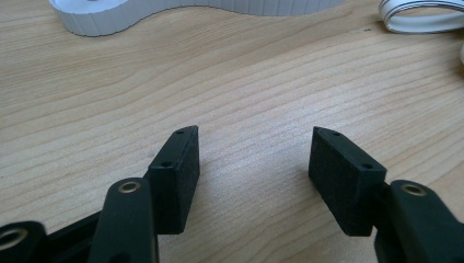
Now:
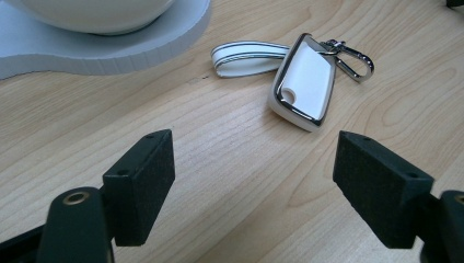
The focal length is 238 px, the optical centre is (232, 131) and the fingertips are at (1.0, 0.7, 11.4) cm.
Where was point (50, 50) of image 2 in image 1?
out of view
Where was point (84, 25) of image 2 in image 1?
out of view
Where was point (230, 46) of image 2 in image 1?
out of view
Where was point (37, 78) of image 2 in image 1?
[197, 11]
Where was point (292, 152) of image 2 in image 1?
out of view
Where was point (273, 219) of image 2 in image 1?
out of view
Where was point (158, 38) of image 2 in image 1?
out of view
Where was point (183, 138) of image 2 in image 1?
[350, 83]
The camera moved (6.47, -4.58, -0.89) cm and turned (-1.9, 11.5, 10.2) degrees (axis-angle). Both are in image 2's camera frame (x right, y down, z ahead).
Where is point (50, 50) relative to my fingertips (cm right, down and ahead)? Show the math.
Match in image 1: out of view, so can't triangulate
Depth by eye ≈ 16.2 cm
Right of the camera = (x - centre x) * depth / focal length = (50 - 232) * 16.2 / 238 = -12.4 cm
Down from the camera = (y - centre y) * depth / focal length = (50 - 131) * 16.2 / 238 = -5.5 cm
From the fingertips = (right, down, depth) - fingertips = (-12.4, -5.5, 16.2) - (1.0, 0.7, 11.4) = (-13.4, -6.2, 4.8) cm
Is that point where the fingertips would close? no
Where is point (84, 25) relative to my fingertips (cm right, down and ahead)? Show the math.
Match in image 1: out of view, so can't triangulate
Depth by eye ≈ 14.2 cm
Right of the camera = (x - centre x) * depth / focal length = (84 - 232) * 14.2 / 238 = -8.8 cm
Down from the camera = (y - centre y) * depth / focal length = (25 - 131) * 14.2 / 238 = -6.3 cm
From the fingertips = (right, down, depth) - fingertips = (-8.8, -6.3, 14.2) - (1.0, 0.7, 11.4) = (-9.8, -7.0, 2.8) cm
Is that point where the fingertips would close? no
